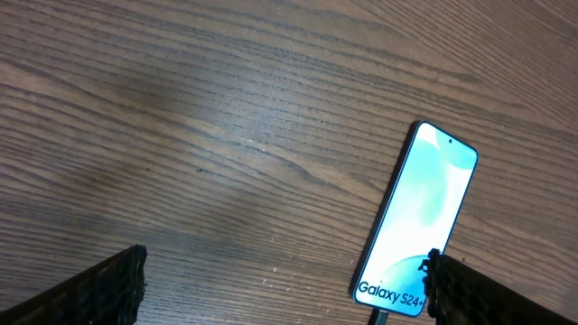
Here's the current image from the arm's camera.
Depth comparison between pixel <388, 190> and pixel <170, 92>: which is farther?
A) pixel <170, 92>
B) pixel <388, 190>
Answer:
B) pixel <388, 190>
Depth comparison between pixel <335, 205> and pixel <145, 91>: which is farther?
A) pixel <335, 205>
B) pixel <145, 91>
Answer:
A) pixel <335, 205>
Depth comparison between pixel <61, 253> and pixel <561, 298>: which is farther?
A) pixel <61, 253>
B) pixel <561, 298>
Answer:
B) pixel <561, 298>
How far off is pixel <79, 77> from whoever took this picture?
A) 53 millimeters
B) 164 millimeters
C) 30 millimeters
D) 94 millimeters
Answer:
B) 164 millimeters
